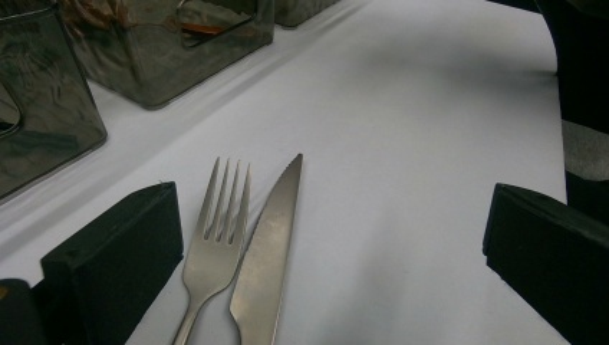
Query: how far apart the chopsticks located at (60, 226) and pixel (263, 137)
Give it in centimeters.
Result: can't see any chopsticks
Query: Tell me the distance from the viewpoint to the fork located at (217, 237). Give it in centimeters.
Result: 15
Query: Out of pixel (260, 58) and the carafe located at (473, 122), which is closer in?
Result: no carafe in view
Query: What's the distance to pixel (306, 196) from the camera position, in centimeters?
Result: 18
